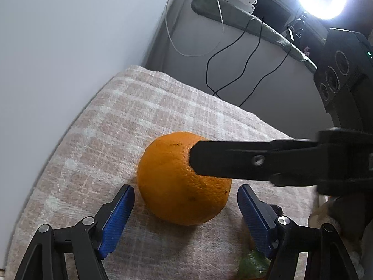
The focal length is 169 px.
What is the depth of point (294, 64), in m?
0.454
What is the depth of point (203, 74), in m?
0.518
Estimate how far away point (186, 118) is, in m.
0.220
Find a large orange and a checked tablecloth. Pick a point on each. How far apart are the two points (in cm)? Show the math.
Large orange: pixel (182, 179), depth ≈ 9.8 cm
Checked tablecloth: pixel (161, 113), depth ≈ 20.7 cm
Gap in the image plane ≈ 6.4 cm
Depth gap = 20.7 - 9.8 = 10.9 cm
Straight-line distance = √(gap in the image plane² + depth gap²) = √(6.4² + 10.9²) = 12.6 cm
